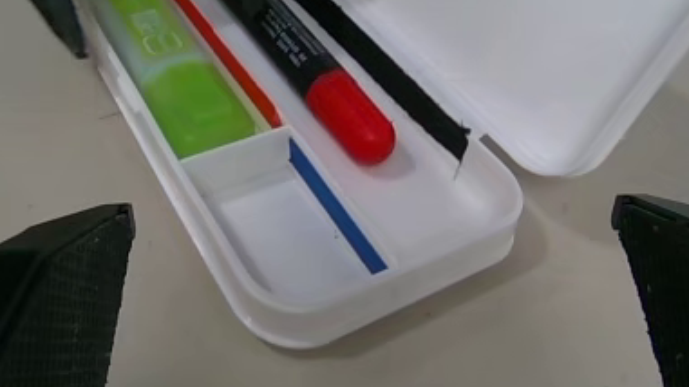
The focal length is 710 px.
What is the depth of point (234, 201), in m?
0.209
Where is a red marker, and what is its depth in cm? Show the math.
Pixel: (339, 103)
Edge pixels: (280, 72), (318, 40)
Size in the image = √((318 - 280)² + (72 - 40)²) = 50 px
Actual size ≈ 1.7 cm
Depth = focal length · actual size / size in the image = 710 · 1.7 / 50 = 24.1 cm
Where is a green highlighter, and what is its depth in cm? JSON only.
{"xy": [198, 113], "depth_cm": 22.4}
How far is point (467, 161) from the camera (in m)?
0.219
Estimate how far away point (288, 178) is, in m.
0.215
